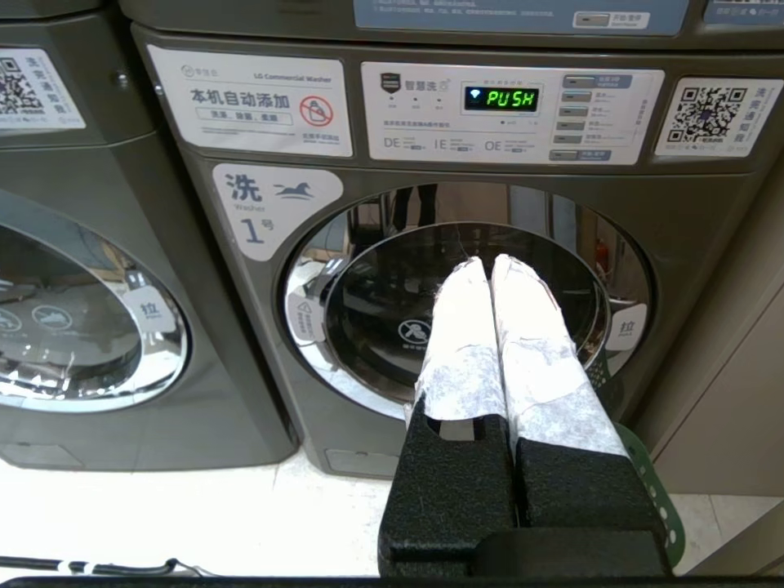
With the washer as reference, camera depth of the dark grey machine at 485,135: closer.
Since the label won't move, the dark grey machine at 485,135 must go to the left in the image to meet it.
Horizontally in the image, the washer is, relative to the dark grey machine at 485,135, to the left.
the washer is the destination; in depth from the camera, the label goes farther
